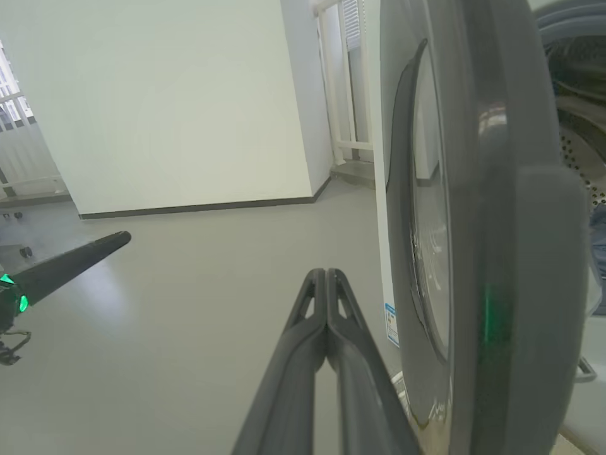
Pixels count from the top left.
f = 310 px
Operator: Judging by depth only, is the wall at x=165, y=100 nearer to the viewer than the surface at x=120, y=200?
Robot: Yep.
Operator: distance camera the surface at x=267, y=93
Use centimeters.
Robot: Maybe 153.5 centimeters.
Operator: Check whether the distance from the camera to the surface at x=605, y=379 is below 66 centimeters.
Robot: Yep.
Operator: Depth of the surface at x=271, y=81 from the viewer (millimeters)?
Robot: 1503 millimeters from the camera.
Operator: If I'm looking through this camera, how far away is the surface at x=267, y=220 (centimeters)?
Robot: It's 172.5 centimeters away.
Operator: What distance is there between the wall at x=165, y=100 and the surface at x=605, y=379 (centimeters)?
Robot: Looks like 196.0 centimeters.
